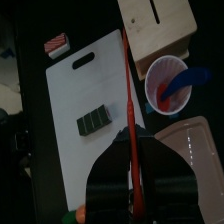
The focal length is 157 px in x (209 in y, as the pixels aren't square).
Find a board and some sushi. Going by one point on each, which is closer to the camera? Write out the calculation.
Board: pixel (86, 83), depth ≈ 50.9 cm
Sushi: pixel (95, 121), depth ≈ 44.4 cm
Compare the depths: 44.4 < 50.9
Closer to the camera: sushi
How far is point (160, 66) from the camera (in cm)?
37.2
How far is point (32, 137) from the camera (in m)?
0.526
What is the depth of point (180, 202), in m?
0.072
